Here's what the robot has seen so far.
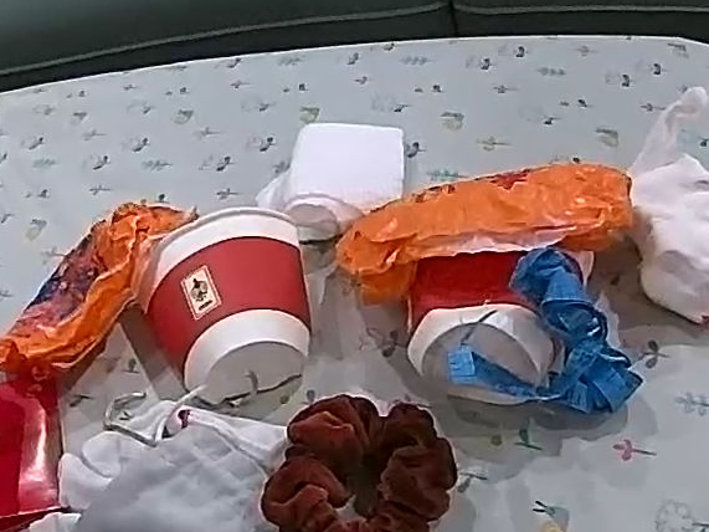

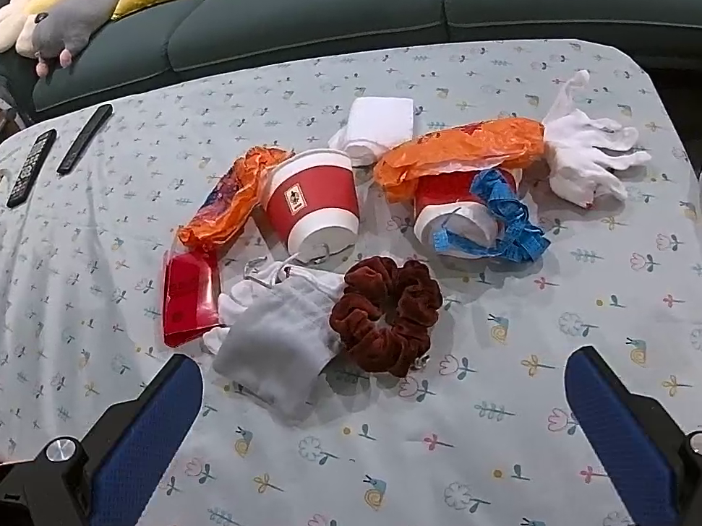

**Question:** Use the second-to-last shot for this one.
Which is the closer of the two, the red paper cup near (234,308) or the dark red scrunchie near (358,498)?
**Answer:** The dark red scrunchie sits closer.

